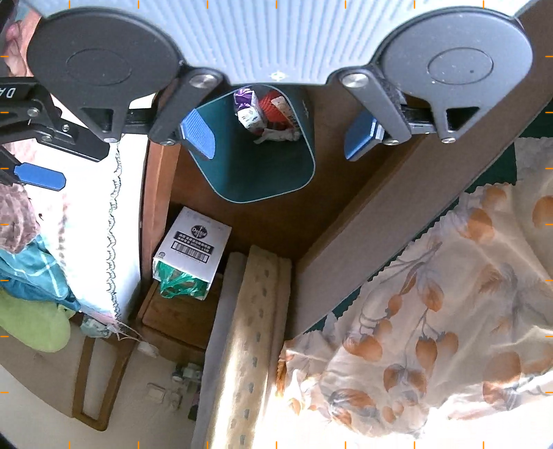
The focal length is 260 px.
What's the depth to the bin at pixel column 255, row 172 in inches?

25.5 inches.

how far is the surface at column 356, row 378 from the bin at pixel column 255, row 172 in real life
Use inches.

20.6 inches.

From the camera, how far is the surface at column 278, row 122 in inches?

26.0 inches.

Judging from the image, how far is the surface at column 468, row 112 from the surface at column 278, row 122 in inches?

25.2 inches.

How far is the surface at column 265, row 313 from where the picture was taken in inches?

34.1 inches.

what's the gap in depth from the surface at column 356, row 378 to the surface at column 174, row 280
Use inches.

18.8 inches.

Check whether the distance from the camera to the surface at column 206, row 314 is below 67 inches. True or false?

True.

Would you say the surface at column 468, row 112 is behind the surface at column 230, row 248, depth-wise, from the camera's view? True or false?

False.

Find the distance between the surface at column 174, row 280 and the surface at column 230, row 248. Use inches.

13.0 inches.

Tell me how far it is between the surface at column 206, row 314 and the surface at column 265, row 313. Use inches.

9.8 inches.

